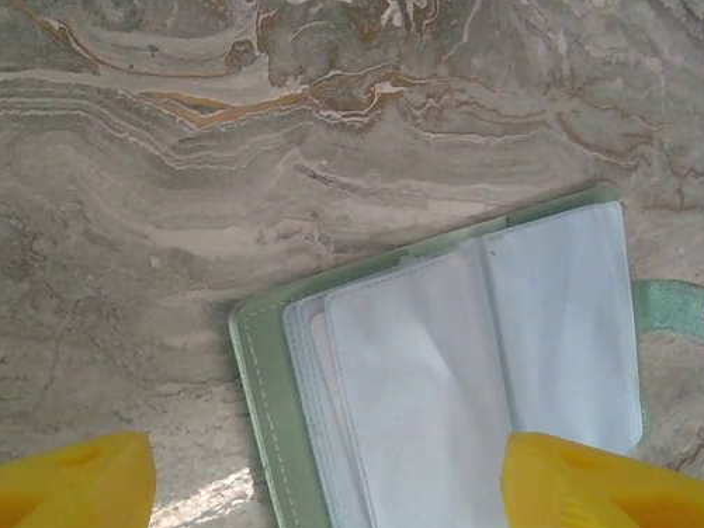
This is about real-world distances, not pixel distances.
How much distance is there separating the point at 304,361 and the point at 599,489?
88mm

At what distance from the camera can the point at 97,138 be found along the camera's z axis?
121 millimetres

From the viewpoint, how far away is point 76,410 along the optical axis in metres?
0.119

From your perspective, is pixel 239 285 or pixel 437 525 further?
pixel 437 525

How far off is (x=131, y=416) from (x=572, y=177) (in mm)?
172

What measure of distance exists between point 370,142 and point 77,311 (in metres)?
0.091

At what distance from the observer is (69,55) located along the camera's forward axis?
11.7 cm

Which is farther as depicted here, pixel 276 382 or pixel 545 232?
pixel 545 232

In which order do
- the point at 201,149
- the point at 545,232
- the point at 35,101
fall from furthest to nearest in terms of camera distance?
the point at 545,232 > the point at 201,149 > the point at 35,101

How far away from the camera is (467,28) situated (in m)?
0.181

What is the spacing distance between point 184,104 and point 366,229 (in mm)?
61

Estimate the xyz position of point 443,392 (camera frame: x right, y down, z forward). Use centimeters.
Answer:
(2.8, 4.0, 17.2)

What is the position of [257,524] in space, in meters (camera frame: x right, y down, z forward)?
(-0.025, 0.068, 0.143)

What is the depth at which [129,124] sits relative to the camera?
12.4 cm

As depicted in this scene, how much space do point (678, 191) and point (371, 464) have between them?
18.7cm

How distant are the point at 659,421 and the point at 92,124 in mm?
247

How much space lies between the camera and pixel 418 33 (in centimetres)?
17.0

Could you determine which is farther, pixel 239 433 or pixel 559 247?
pixel 559 247

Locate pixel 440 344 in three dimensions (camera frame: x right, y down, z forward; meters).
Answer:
(0.027, 0.025, 0.172)

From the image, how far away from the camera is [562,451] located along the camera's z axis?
8.2 centimetres

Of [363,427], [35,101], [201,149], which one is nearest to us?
[35,101]

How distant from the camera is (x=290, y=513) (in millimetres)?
147

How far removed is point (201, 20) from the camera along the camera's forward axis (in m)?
0.133
